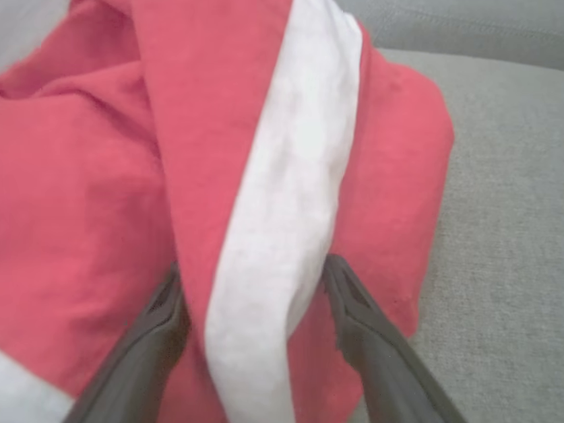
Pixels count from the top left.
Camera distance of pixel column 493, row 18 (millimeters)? 411 mm.
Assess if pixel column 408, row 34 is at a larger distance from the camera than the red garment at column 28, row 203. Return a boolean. True
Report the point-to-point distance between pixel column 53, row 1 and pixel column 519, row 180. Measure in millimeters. 1404 mm.
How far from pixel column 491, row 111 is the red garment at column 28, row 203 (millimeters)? 261 mm.
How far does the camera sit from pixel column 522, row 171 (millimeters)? 195 mm.
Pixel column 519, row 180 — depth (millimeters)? 190 mm.
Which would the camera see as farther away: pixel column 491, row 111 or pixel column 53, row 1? Pixel column 53, row 1.
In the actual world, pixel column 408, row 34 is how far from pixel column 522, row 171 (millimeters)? 294 mm.
